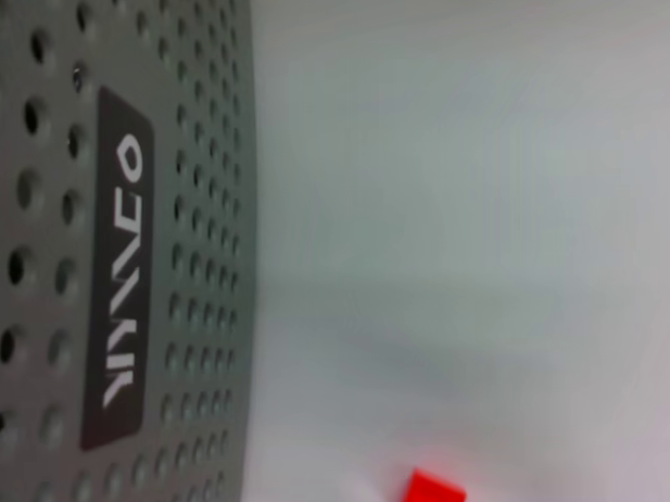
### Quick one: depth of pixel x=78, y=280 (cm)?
9.9 centimeters

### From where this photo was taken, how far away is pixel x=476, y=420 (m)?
0.196 meters

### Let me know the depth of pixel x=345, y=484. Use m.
0.198 meters

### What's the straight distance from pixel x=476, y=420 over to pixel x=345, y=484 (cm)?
4.3 centimeters

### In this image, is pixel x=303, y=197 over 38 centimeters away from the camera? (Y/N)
N

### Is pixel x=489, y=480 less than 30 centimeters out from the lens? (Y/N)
Y

